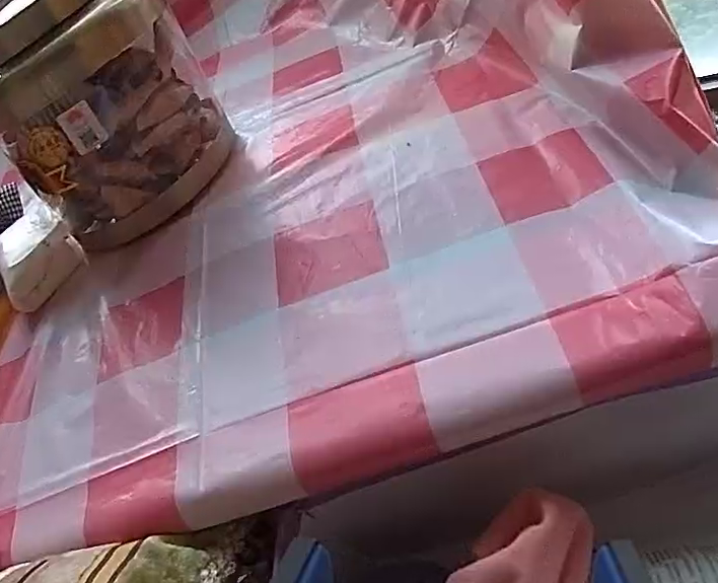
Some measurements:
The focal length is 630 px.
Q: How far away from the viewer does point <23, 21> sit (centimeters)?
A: 29.9 centimeters
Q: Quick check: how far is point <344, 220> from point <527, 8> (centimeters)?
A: 16.8 centimeters
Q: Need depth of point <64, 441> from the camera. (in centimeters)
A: 30.1 centimeters
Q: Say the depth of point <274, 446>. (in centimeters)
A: 24.7 centimeters
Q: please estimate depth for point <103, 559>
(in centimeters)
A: 22.9 centimeters
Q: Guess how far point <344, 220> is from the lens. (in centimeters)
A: 32.6 centimeters
